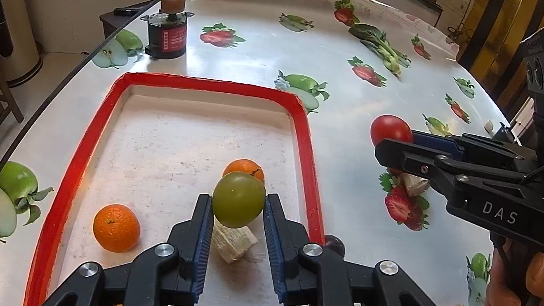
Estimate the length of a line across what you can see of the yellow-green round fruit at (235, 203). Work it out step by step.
Physical size ≈ 2.7 cm
Endpoints: (228, 227), (246, 173)
Size in pixels = √((246 - 228)² + (227 - 173)²) = 57 px
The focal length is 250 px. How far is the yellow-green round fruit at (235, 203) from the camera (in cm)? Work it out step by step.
Depth = focal length × physical size / size in pixels = 250 × 2.7 / 57 = 11.8 cm
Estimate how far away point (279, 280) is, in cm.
7.1
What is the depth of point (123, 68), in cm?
31.4
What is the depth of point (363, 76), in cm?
39.5
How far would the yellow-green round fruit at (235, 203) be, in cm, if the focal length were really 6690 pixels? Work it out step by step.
Depth = focal length × physical size / size in pixels = 6690 × 2.7 / 57 = 316.9 cm
